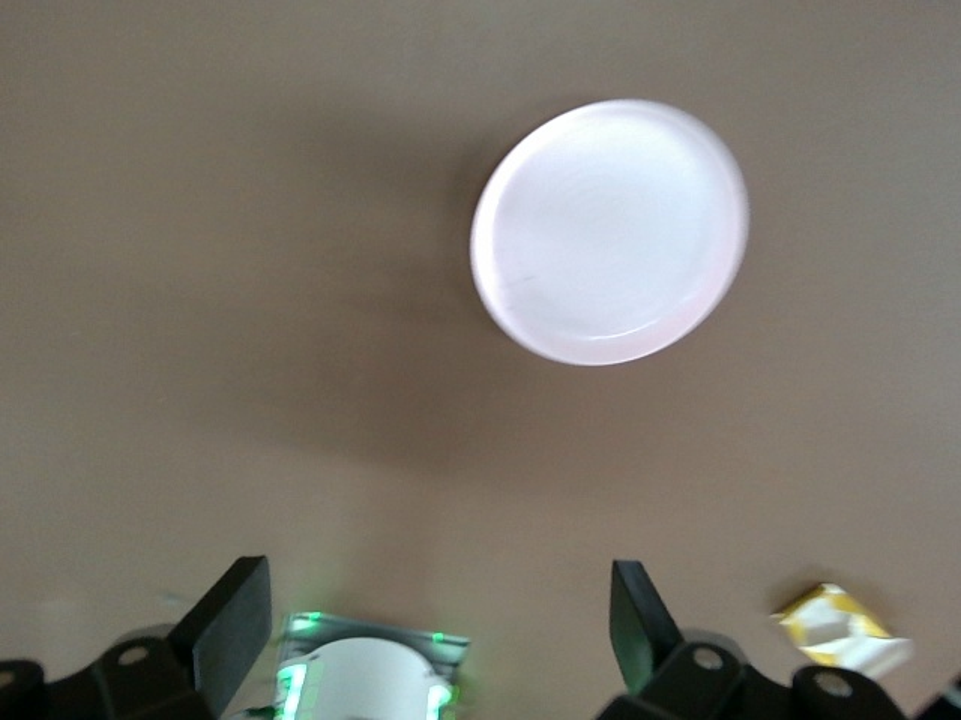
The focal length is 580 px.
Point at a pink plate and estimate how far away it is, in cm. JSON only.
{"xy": [608, 234], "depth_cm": 41.1}
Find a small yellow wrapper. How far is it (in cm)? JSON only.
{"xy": [843, 632], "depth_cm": 59.7}
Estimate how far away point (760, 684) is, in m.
0.105
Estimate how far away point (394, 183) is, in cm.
39.4
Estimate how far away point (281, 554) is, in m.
0.560
